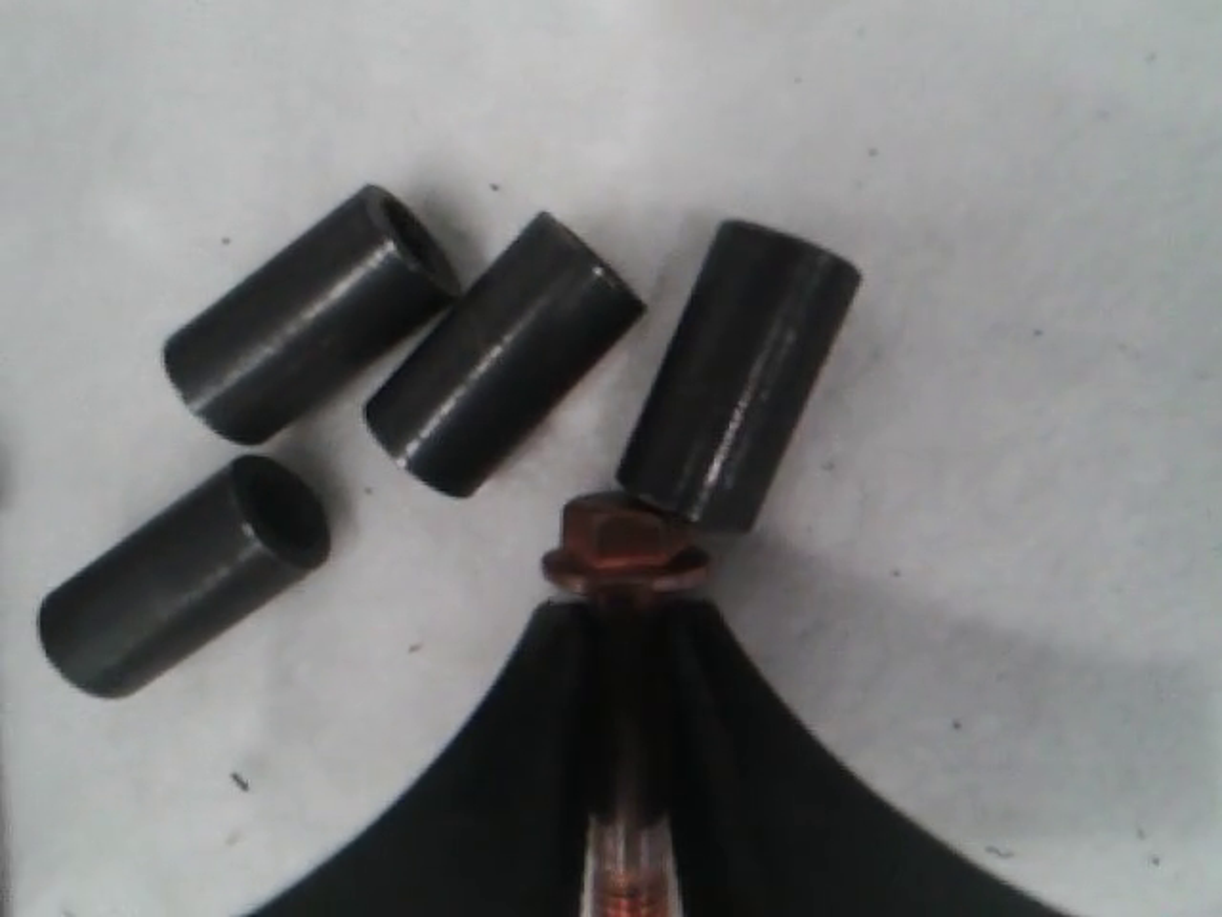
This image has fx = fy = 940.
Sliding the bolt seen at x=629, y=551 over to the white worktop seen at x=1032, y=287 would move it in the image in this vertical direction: up.
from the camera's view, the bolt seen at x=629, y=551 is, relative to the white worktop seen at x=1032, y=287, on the left.
